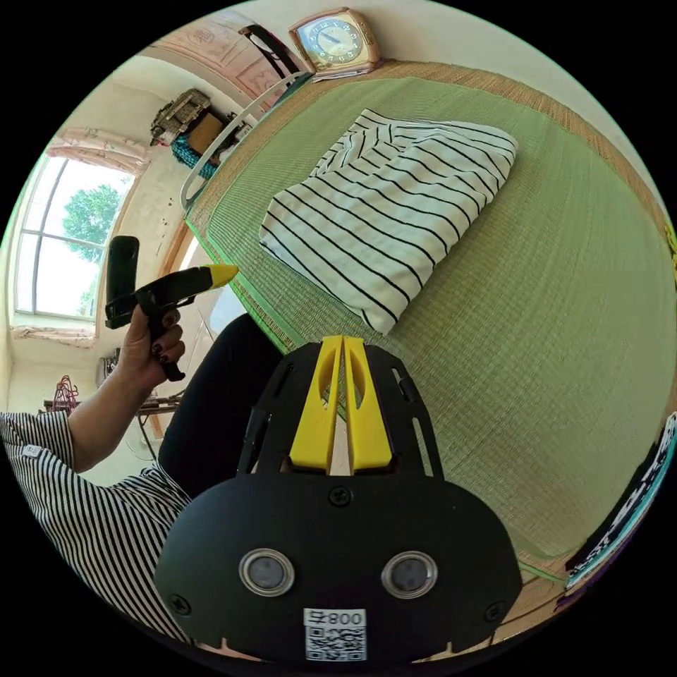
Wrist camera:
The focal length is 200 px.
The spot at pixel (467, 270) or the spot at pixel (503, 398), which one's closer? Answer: spot at pixel (503, 398)
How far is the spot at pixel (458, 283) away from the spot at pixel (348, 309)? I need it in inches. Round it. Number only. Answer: 5
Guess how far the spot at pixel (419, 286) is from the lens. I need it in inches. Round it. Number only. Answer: 7
